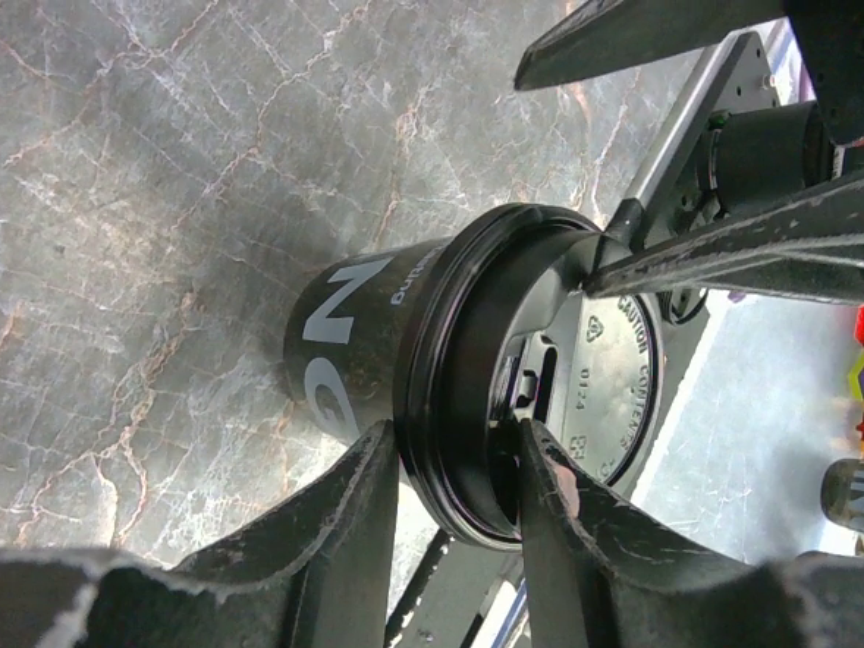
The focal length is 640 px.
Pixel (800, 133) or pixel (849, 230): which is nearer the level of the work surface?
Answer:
pixel (800, 133)
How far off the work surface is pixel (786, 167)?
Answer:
about 59 millimetres
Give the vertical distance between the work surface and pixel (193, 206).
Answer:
about 0 millimetres
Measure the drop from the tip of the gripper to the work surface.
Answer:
about 90 millimetres
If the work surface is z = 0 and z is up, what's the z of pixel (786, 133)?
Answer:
about 57 millimetres
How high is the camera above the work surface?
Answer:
about 198 millimetres
